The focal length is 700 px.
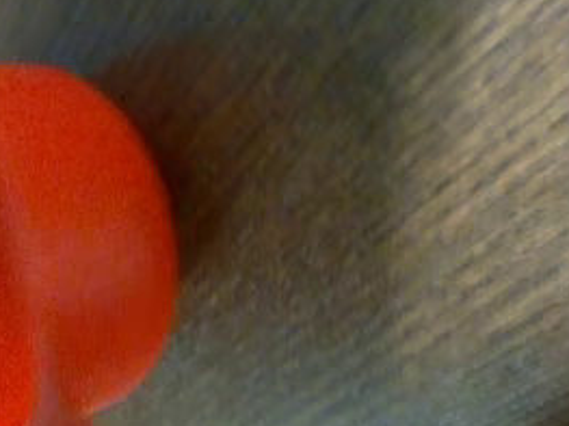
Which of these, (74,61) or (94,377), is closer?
(94,377)

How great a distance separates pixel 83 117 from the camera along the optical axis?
0.329ft

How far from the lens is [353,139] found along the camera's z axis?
97 mm

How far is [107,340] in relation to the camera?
0.305 feet

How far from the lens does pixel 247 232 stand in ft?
0.363

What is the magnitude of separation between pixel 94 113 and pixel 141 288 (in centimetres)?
2.7

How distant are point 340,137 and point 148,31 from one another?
37mm

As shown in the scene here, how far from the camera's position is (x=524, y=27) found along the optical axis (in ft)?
0.268

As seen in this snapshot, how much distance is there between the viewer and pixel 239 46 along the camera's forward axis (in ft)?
0.338

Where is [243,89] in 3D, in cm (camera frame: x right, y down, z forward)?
(-0.6, -1.8, 10.4)

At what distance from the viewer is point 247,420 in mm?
122

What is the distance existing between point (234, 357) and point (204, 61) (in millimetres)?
49

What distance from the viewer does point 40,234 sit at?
0.085 meters

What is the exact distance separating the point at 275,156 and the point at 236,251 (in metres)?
0.018

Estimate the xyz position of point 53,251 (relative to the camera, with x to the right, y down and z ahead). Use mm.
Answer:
(-29, 5, 86)

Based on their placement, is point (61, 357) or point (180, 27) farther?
point (180, 27)

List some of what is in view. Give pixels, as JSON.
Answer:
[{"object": "orange scoop", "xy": [27, 262]}]
